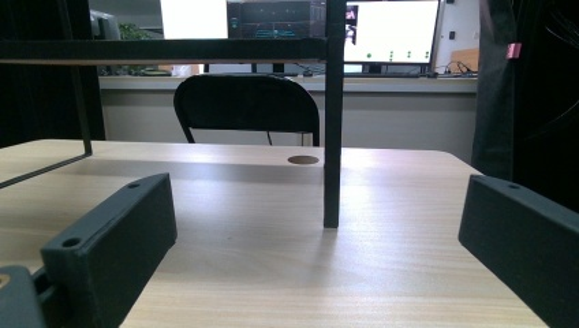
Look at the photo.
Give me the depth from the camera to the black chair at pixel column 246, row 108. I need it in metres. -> 0.864
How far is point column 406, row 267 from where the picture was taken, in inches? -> 8.5
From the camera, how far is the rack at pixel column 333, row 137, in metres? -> 0.221
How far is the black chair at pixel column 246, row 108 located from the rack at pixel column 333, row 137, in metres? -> 0.677
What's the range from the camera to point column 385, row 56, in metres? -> 1.772
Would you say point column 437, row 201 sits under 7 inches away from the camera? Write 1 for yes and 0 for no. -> 0
